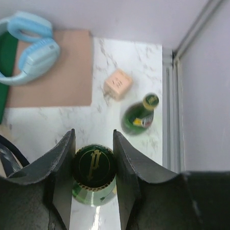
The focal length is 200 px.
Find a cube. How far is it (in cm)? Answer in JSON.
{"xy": [117, 84], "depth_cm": 51.4}
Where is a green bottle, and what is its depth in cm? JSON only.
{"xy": [94, 166], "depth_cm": 11.6}
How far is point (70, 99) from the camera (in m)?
0.554
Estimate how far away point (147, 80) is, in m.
0.585
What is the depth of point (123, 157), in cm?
9.3
